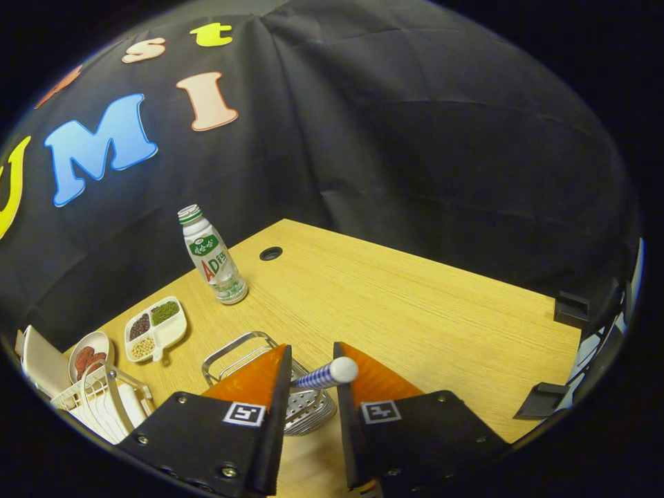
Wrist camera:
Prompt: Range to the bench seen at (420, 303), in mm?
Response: 305 millimeters

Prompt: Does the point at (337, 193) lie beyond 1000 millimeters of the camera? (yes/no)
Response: no

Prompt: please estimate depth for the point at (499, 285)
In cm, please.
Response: 29.0 centimeters

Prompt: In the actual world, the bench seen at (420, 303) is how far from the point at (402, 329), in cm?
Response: 5.7 centimeters

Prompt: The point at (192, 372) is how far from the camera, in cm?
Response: 23.1 centimeters

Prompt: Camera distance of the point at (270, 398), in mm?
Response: 75 millimeters

